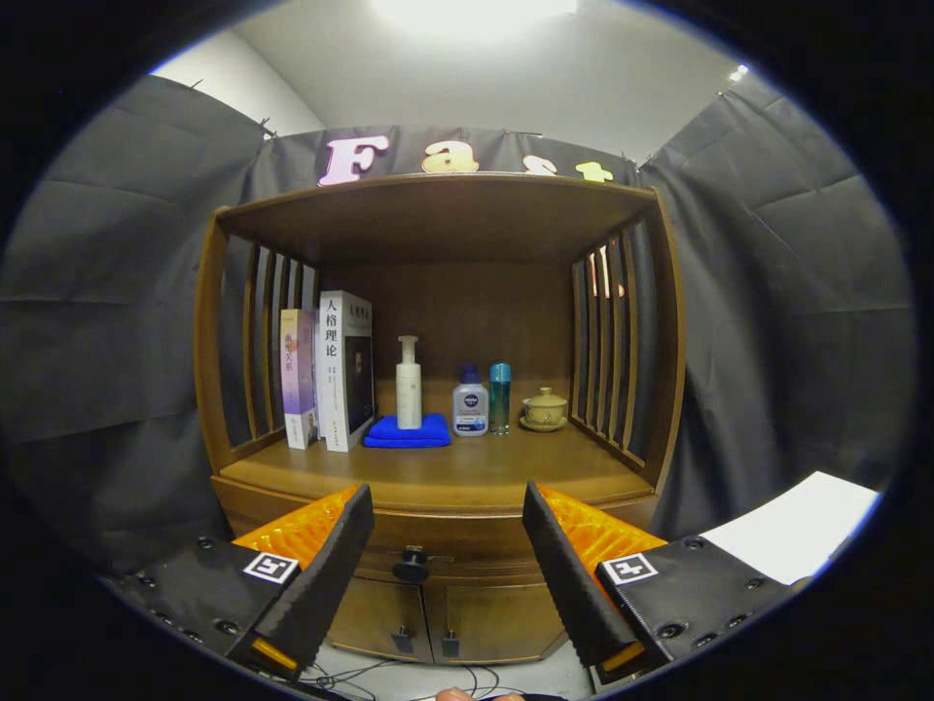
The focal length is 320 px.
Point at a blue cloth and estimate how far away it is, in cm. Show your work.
Location: (429, 436)
Opposite edges: (368, 433), (448, 429)
Apparent size = sqrt((448 - 368)^2 + (433 - 429)^2) = 80 px
Physical size ≈ 12.8 cm
Depth = focal length * physical size / apparent size = 320 * 12.8 / 80 = 51.2 cm
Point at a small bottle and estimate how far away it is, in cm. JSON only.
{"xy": [498, 376], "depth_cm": 53.4}
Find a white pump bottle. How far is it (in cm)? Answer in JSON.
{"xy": [407, 368], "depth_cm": 53.3}
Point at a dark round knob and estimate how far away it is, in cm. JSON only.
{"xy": [407, 571], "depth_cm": 25.4}
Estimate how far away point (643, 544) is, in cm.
7.6
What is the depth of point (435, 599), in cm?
28.5
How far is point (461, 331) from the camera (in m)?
0.632
